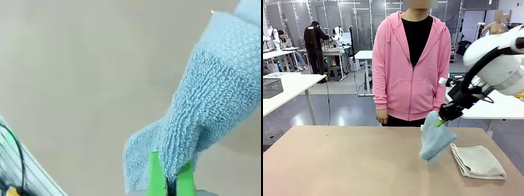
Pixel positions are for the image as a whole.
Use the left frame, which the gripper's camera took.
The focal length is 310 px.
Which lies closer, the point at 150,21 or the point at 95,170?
the point at 150,21

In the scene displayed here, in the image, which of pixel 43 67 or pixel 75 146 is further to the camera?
pixel 43 67

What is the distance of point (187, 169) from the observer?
0.131m

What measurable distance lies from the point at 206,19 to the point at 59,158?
321 mm

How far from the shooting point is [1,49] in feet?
1.939

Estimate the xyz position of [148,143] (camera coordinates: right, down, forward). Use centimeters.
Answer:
(1.0, 2.6, 17.3)

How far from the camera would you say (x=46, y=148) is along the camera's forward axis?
20.38 inches

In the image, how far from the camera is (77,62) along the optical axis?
476mm

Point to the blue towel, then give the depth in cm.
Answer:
[234,87], 12.4 cm

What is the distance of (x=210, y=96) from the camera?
12.9 cm

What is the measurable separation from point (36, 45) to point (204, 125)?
0.458 m

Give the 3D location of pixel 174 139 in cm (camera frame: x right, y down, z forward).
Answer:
(1.9, 1.9, 13.5)

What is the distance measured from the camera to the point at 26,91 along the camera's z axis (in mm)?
546

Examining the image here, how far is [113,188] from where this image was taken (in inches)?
17.48

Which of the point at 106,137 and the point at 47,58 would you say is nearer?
the point at 106,137

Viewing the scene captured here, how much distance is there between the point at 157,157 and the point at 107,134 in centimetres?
30.8

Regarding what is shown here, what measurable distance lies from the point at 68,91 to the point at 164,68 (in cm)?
17.0

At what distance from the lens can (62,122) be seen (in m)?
0.495
